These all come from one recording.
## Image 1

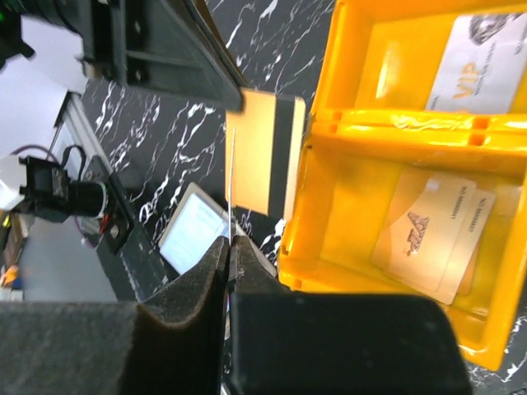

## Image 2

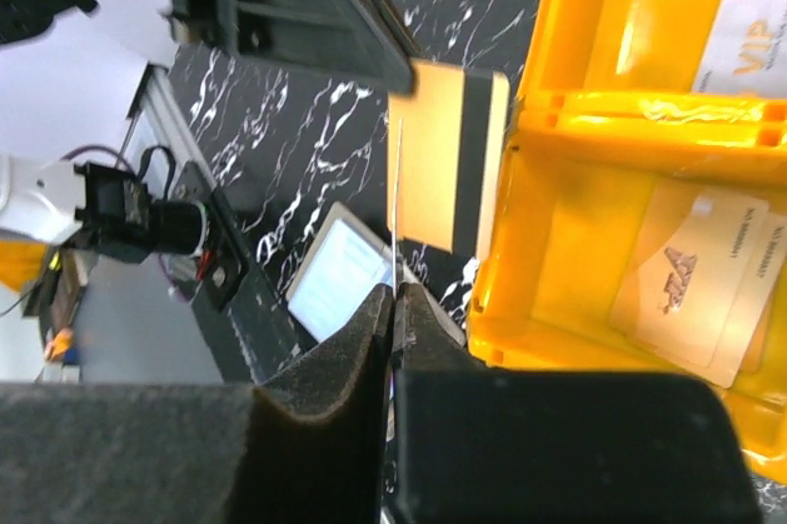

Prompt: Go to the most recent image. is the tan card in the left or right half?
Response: right

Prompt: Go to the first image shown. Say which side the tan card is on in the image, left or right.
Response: right

